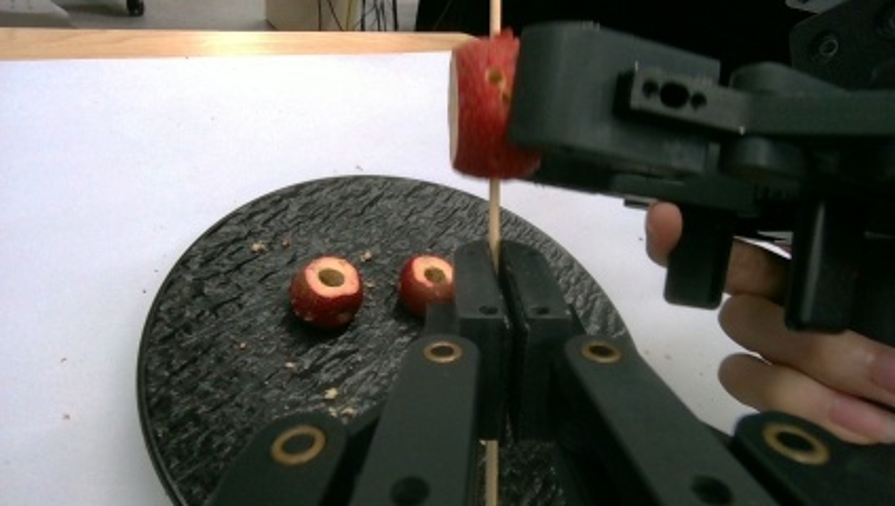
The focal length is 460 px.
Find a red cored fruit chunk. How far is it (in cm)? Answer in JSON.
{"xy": [328, 287], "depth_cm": 18.7}
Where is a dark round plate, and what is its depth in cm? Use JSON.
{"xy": [237, 367], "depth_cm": 16.8}
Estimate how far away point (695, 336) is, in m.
0.276
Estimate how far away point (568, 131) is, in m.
0.084
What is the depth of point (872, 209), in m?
0.103
